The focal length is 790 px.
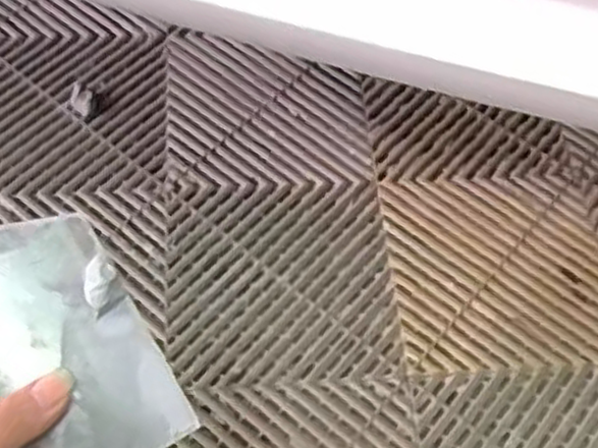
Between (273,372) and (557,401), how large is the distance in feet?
0.796

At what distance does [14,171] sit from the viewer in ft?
2.486

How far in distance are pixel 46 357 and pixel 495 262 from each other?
0.484 meters

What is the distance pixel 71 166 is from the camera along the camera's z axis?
77.1cm

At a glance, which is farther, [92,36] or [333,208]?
[92,36]

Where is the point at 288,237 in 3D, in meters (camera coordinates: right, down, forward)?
(-0.010, 0.013, 0.746)

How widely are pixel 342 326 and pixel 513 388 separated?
15.5cm

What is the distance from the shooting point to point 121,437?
358 millimetres

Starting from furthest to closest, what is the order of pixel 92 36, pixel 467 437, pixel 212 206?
pixel 92 36, pixel 212 206, pixel 467 437

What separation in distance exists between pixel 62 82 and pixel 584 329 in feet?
1.834

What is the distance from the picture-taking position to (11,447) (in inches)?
12.78

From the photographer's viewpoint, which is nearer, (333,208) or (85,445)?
(85,445)

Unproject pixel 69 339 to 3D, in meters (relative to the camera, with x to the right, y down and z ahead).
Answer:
(-0.105, 0.053, 0.360)

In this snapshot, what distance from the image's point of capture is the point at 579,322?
2.332 feet

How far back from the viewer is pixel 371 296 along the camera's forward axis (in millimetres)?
717

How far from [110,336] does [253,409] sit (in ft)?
1.046

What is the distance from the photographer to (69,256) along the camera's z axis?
36.6 centimetres

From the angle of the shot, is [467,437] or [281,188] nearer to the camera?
[467,437]

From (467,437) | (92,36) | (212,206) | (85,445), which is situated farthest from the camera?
(92,36)

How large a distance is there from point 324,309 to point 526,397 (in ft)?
0.618

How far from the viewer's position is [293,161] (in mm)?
786

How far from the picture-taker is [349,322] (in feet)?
2.305

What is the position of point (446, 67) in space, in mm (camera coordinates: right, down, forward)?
(185, -196, 1000)
